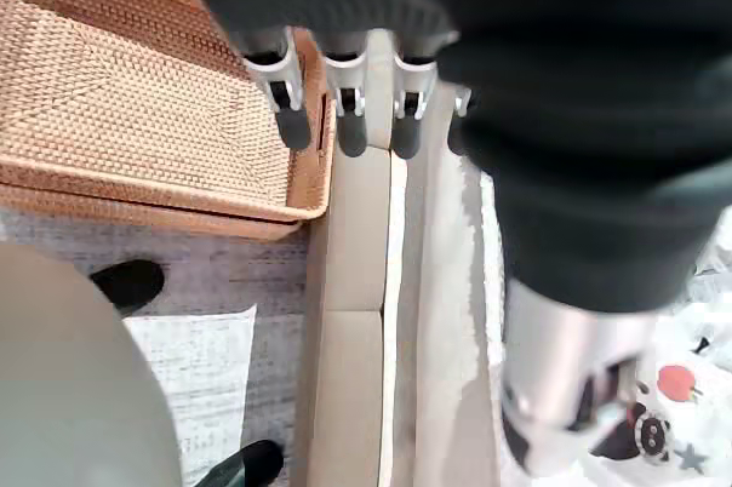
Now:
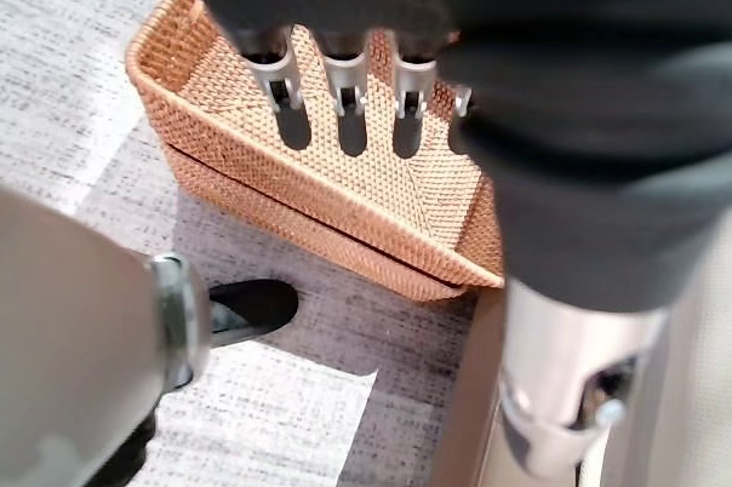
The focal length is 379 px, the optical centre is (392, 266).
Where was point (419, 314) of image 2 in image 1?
[281, 249]
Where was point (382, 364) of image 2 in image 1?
[258, 297]
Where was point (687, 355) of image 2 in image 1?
[430, 238]
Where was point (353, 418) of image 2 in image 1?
[245, 344]
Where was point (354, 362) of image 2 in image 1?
[233, 304]
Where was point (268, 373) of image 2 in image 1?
[156, 337]
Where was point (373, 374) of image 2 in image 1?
[253, 307]
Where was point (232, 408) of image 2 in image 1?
hidden
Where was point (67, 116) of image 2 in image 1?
out of view
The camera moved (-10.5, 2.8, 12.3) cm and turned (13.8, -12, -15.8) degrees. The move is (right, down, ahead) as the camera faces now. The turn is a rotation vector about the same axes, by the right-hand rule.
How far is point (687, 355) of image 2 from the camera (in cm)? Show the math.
Match in image 1: (430, 238)
Lens distortion: small
With the camera's turn undone = (430, 238) rotated by (-13.8, 12, 15.8) degrees = (507, 354)
Shift in x = 507 - 687 = -180 px
Pixels from centre = 507 - 392 = 115 px
Depth = (focal length * move right - pixels from centre * move ahead) / shift = (379 * (-10.5) - 115 * 12.3) / (-180) = (-3979.5 - 1414.5) / (-180) = -5394 / (-180) = 30.0 cm
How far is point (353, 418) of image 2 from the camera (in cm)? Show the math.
Match in image 1: (245, 344)
Lens distortion: small
With the camera's turn undone = (245, 344) rotated by (-13.8, 12, 15.8) degrees = (295, 403)
Shift in x = 295 - 353 = -58 px
Pixels from centre = 295 - 392 = -97 px
Depth = (focal length * move right - pixels from centre * move ahead) / shift = (379 * (-10.5) - (-97) * 12.3) / (-58) = (-3979.5 - (-1193.1)) / (-58) = -2786.4 / (-58) = 48.0 cm
